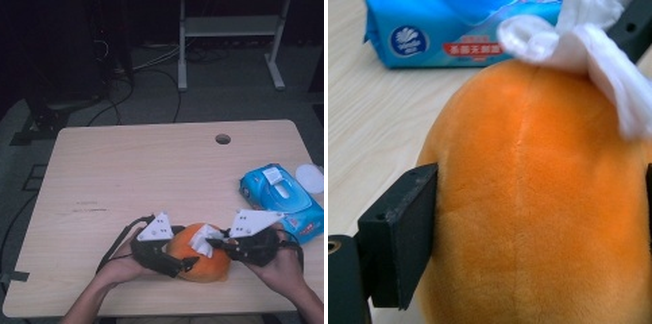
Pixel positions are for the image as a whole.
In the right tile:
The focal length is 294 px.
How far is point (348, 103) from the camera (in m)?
0.260
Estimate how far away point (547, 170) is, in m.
0.074
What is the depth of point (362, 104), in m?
0.260
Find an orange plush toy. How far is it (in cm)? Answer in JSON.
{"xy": [535, 203], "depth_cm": 7.3}
